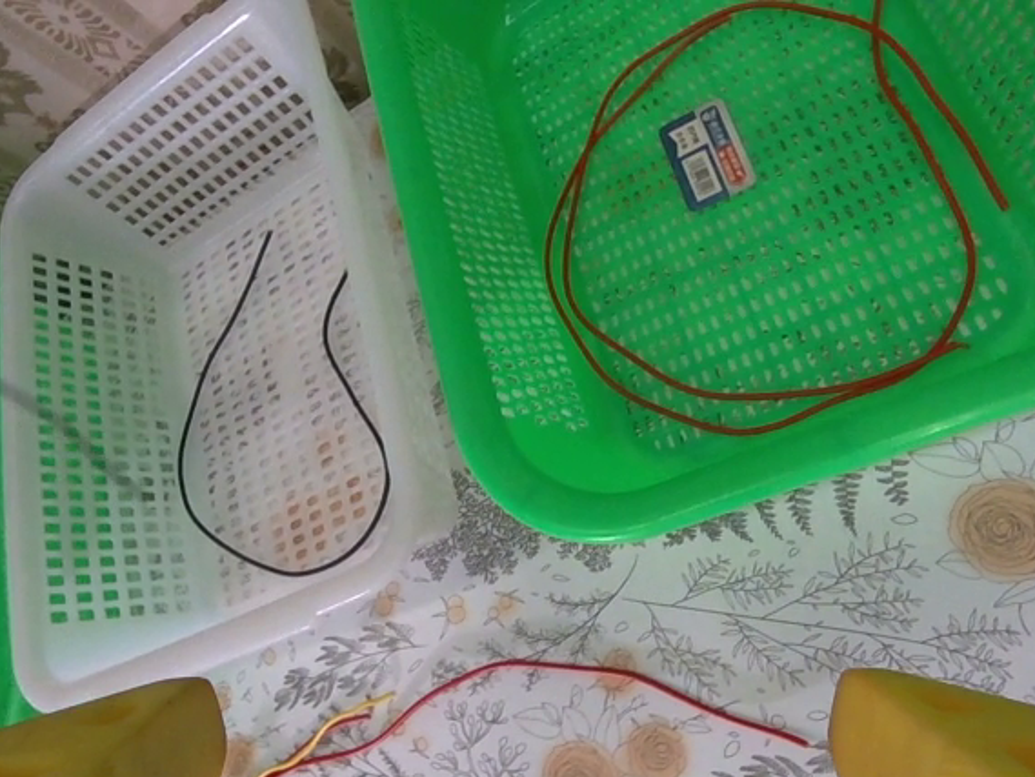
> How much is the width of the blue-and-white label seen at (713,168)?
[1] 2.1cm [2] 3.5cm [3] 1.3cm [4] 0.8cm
[2]
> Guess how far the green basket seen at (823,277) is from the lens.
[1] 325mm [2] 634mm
[1]
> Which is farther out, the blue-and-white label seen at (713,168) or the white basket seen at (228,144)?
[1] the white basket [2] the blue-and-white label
[1]
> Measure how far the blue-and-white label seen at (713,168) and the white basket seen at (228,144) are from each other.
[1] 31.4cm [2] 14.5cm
[1]
